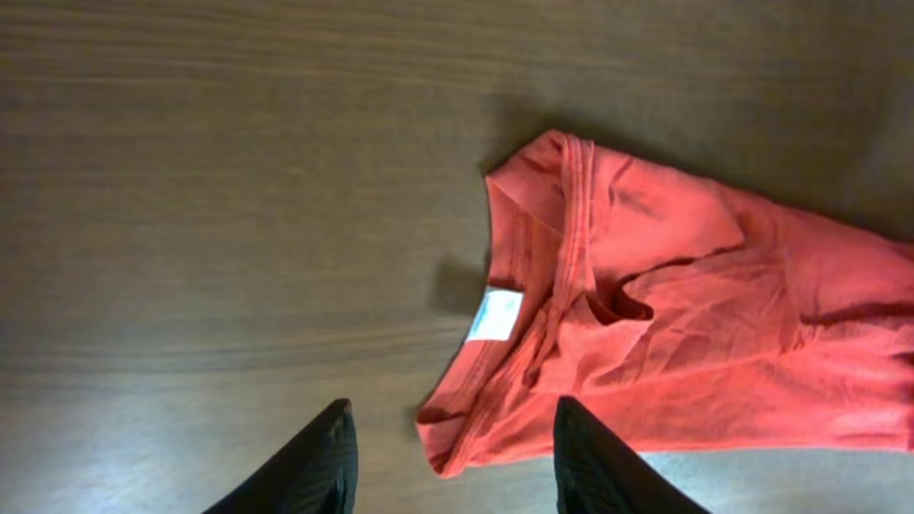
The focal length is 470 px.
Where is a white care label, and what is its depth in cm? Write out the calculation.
Position in the image: (500, 307)
Edges: (487, 338), (507, 290)
Apparent span = sqrt((507 - 487)^2 + (338 - 290)^2) = 52 px
True span ≈ 3.4 cm
Depth = focal length * true span / apparent span = 470 * 3.4 / 52 = 30.7 cm
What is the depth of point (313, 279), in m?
0.273
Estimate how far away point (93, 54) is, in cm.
22.0
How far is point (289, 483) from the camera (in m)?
0.062
